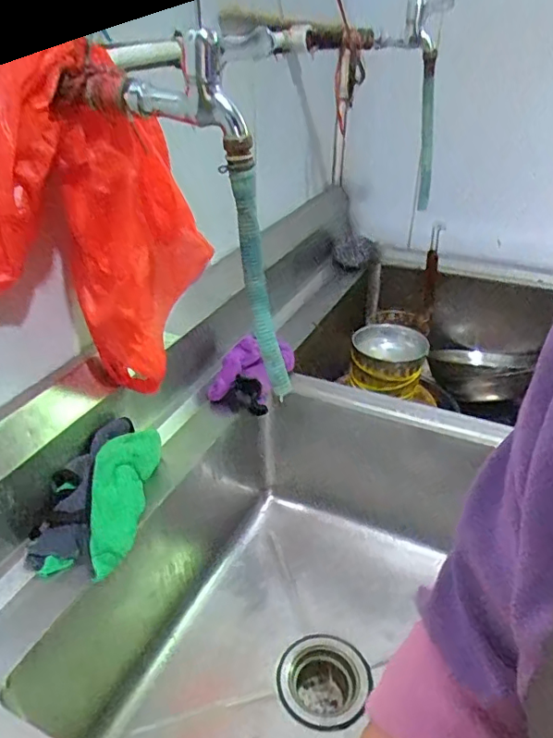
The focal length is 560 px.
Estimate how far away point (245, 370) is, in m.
0.771
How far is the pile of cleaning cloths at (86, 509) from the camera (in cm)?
62.8
